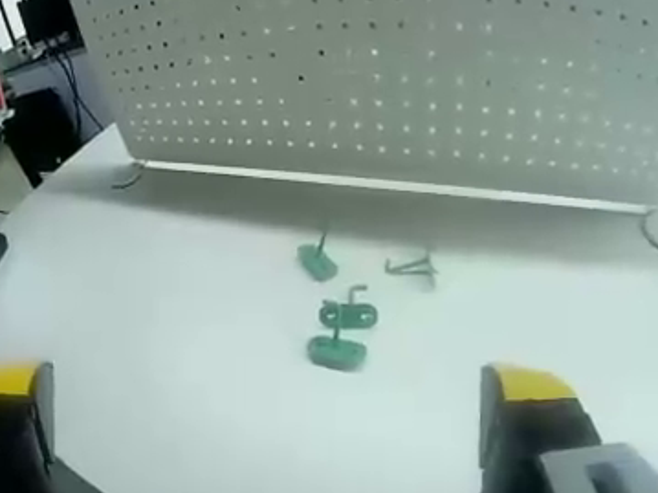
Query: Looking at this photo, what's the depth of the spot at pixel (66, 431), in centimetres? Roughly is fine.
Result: 24
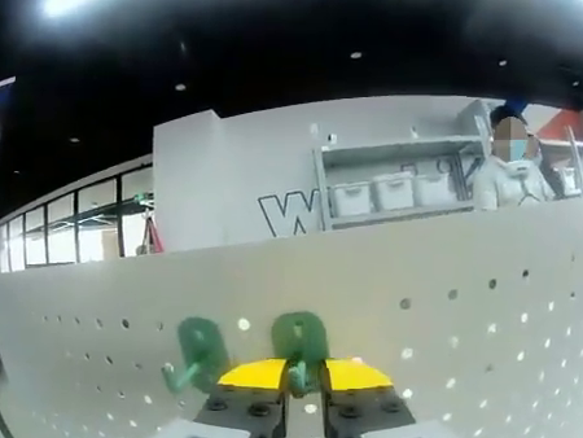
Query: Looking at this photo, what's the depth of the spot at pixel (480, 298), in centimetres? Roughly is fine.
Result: 11
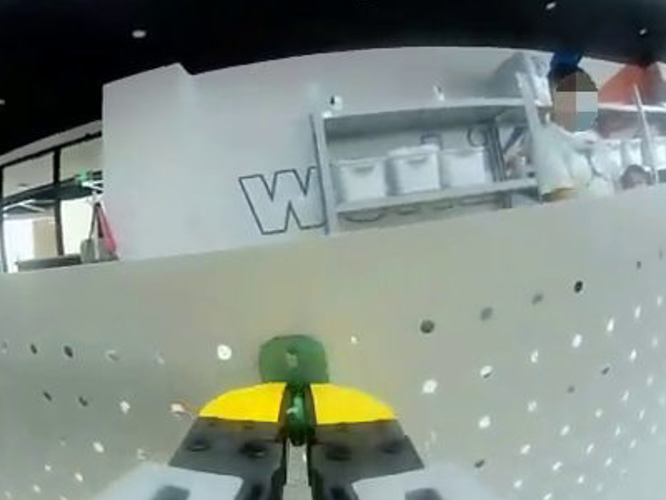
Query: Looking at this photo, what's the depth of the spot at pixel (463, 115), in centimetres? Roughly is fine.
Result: 233
